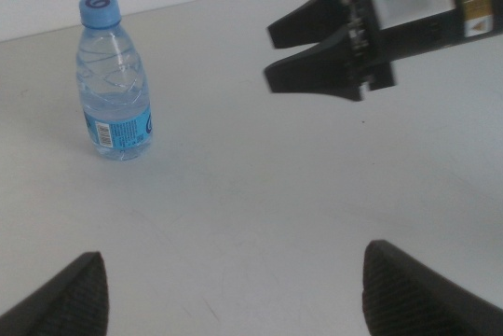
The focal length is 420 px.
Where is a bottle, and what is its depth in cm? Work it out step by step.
Location: (110, 71)
Endpoints: (78, 84), (145, 73)
Size in the image = sqrt((145 - 78)^2 + (84 - 73)^2) = 68 px
Physical size ≈ 6.2 cm
Depth = focal length * physical size / size in the image = 420 * 6.2 / 68 = 38.3 cm
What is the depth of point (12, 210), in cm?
40.3
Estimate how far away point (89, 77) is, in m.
0.380
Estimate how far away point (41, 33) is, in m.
0.606
